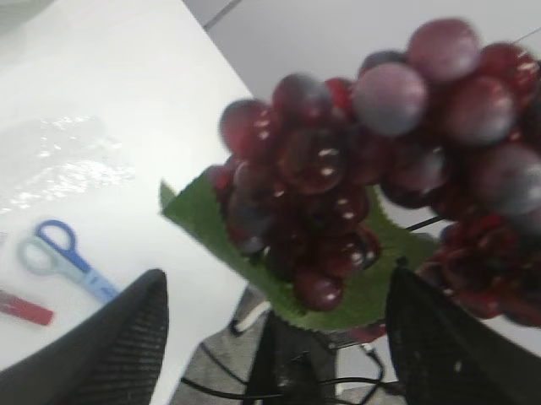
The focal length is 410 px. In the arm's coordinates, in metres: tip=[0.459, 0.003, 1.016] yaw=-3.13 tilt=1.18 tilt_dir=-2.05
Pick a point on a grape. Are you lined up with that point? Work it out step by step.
Grape: at (444, 48)
Spot straight below the gripper: left of the image
Gap right in the image ≈ -0.017 m (measured parallel to the ground, though from here the point appears right of the landing spot)
Gap up in the image ≈ 0.044 m
Image right, in the arm's axes = (cos(yaw), sin(yaw)) = (cos(-3.13), sin(-3.13)) = (-1.000, -0.012)
Image up, in the arm's axes = (-sin(yaw), cos(yaw)) = (0.012, -1.000)
Move = gap right · image right + gap up · image up = -0.017 · (-1.000, -0.012) + 0.044 · (0.012, -1.000) = (0.018, -0.044) m
Target = tip + move = (0.459, 0.003) + (0.018, -0.044) = (0.477, -0.041) m
Length of the move = √(0.018² + (-0.044)²) = 0.048 m
Lined up (within 0.02 m)? 0.048 ≥ 0.02, so no
